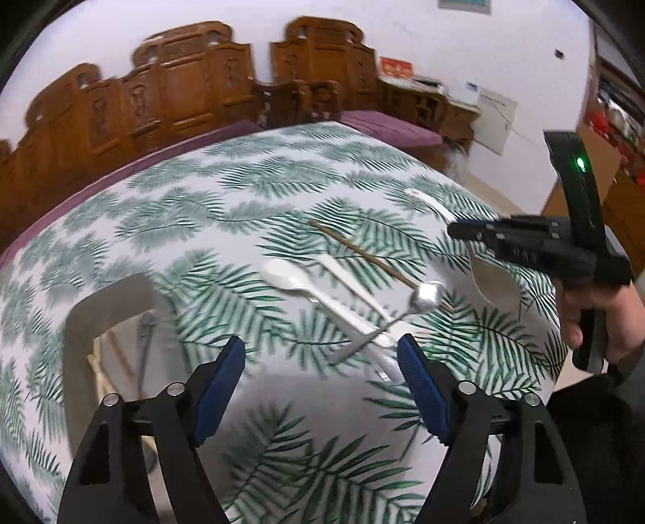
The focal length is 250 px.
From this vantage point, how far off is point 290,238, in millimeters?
298 millimeters

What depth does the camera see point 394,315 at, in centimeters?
23.0 centimeters

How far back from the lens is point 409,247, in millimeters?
296 millimeters

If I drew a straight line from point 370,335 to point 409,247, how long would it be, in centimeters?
13.7 centimeters

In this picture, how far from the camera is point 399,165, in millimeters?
469 millimeters

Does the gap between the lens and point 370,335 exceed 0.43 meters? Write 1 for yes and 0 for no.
0

